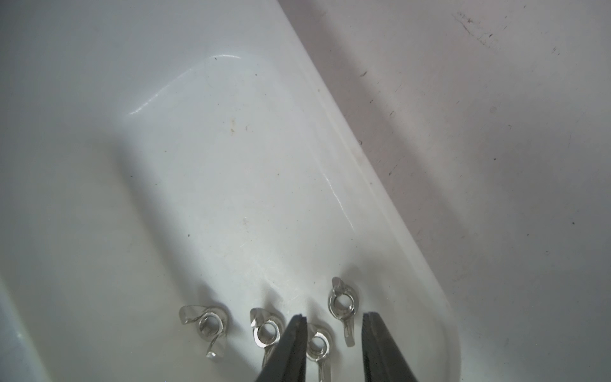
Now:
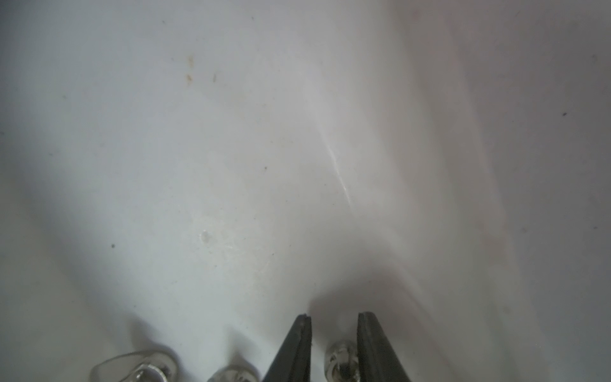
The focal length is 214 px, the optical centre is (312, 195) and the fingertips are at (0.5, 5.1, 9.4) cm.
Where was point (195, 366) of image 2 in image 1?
[240, 315]
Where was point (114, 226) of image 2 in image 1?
[189, 223]
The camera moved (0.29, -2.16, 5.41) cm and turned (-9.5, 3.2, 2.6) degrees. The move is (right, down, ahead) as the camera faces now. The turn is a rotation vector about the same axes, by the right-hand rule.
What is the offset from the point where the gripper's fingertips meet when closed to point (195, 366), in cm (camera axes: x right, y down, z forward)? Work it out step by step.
Same point in image 1: (240, 315)
Lens distortion: small
Corrected for the turn = (240, 315) rotated by (9.5, -3.2, -2.6) degrees = (237, 277)
Shift in y = 277 − 366 = -89 px
Pixels from centre = 277 − 195 = 82 px
Depth = (focal length × move down − pixels from centre × move ahead) ÷ shift = (214 × (-2.16) − 82 × 5.41) ÷ (-89) = (-462.24 − 443.62) ÷ (-89) = -905.86 ÷ (-89) = 10.2 cm
Right of the camera ≈ -5.6 cm
Down from the camera ≈ 7.6 cm
Offset = (right, down, depth) − fingertips = (-5.6, 7.6, 10.2) − (0.5, 5.1, 9.4) = (-6.1, 2.5, 0.8) cm
Between the fingers? no
